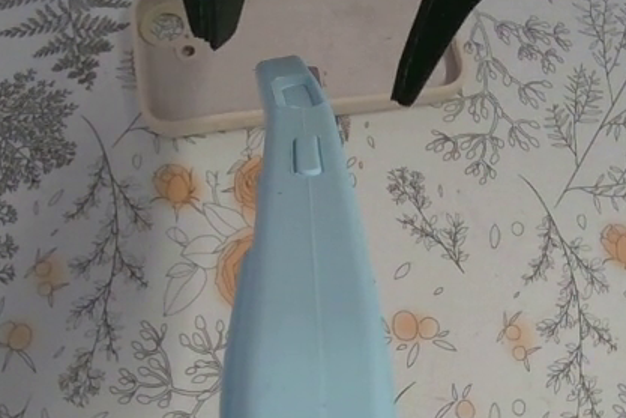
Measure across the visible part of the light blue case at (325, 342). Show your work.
True size ≈ 1.7 cm
Endpoints: (228, 342), (383, 342)
Apparent size = 383 − 228 = 155 px
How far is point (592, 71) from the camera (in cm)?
31.7
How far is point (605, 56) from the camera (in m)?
0.319
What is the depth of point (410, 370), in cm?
27.3
